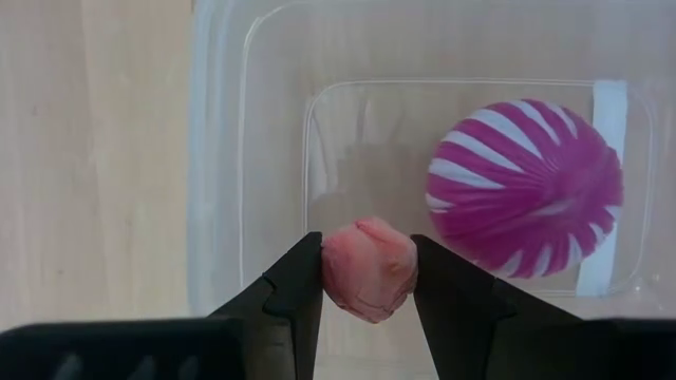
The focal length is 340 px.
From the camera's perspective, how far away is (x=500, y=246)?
3.69 inches

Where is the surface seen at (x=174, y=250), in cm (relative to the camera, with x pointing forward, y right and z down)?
(14.5, -7.1, 2.5)

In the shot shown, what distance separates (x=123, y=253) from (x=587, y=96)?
0.20 meters

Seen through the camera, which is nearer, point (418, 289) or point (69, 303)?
point (418, 289)

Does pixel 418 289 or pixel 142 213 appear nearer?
pixel 418 289

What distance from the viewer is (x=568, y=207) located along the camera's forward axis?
8.9 cm

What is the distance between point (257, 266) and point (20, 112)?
124 millimetres

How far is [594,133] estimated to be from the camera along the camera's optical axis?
0.313 ft

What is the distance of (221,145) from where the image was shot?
0.14 metres

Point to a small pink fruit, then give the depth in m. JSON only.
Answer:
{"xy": [369, 268], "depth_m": 0.088}

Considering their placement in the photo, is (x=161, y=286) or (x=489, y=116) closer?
(x=489, y=116)

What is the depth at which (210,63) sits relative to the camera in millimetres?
141

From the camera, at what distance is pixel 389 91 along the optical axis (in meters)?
0.14

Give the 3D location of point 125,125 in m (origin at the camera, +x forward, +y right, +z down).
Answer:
(0.145, -0.092, -0.029)

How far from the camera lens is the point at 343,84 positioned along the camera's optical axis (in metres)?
0.14

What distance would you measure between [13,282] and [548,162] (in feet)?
0.71

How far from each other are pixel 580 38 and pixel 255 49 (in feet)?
0.42

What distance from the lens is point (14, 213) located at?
150mm
